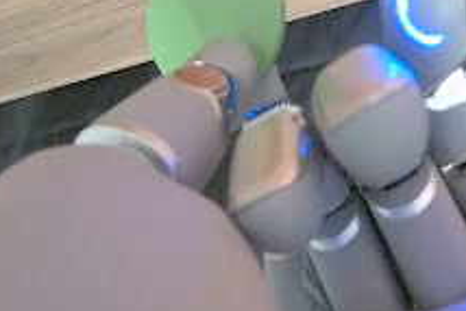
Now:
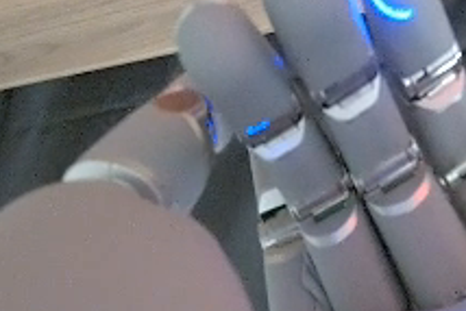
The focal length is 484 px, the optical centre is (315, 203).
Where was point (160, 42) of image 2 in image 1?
[138, 49]
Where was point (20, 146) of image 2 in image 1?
[3, 165]
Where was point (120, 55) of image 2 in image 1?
[101, 64]
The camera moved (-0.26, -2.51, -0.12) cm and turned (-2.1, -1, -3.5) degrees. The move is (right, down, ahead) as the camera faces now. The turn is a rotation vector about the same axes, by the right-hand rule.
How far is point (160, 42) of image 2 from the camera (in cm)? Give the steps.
In image 1: (138, 49)
Lens distortion: small, but non-square pixels can throw off triangulation
Depth ≈ 52.2 cm
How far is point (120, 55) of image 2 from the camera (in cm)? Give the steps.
In image 1: (101, 64)
Lens distortion: small, but non-square pixels can throw off triangulation
Depth ≈ 54.5 cm
